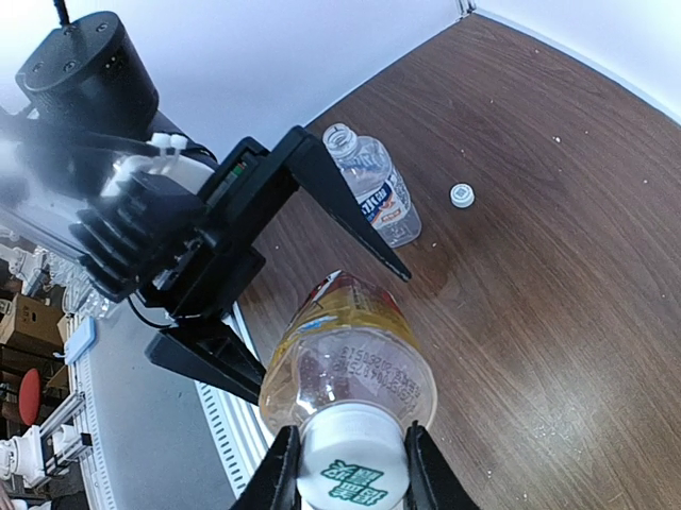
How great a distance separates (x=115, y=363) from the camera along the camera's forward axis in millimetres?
622

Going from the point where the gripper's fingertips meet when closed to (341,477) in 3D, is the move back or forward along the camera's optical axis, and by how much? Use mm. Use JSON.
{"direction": "back", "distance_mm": 17}

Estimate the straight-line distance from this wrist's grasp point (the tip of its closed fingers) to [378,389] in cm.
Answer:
1.9

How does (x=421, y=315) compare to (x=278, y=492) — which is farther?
(x=421, y=315)

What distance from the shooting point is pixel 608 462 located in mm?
258

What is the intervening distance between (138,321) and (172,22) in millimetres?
558

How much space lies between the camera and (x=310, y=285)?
503 millimetres

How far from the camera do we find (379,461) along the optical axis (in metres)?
0.08

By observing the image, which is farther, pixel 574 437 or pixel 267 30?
pixel 267 30

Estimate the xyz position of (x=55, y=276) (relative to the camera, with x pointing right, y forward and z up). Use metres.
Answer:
(-0.884, 0.854, -0.073)

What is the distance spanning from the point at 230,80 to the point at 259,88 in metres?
0.06

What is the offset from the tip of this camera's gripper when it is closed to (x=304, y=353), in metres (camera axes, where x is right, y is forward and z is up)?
(-0.015, 0.024, 0.021)

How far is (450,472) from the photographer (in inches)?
2.62

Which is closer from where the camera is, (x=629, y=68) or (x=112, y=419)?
(x=629, y=68)

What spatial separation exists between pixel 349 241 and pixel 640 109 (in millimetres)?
492

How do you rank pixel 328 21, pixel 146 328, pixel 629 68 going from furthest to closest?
pixel 146 328 > pixel 328 21 > pixel 629 68

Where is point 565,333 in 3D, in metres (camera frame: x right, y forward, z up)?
(0.239, 0.337, -0.088)

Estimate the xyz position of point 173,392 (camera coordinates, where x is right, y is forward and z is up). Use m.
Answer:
(-0.286, 0.525, -0.233)

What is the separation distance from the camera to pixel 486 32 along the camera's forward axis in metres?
0.58

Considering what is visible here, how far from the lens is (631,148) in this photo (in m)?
0.37

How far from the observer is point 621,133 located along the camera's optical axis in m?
0.39

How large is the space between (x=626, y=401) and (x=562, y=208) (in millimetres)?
241

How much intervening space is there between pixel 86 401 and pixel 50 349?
82.97 inches

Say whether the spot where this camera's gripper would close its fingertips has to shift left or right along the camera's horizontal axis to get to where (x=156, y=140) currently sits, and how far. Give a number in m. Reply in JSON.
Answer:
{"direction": "left", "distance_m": 0.103}

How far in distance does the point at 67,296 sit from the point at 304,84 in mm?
865

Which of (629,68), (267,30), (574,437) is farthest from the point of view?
(267,30)

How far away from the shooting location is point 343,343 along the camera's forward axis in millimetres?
114
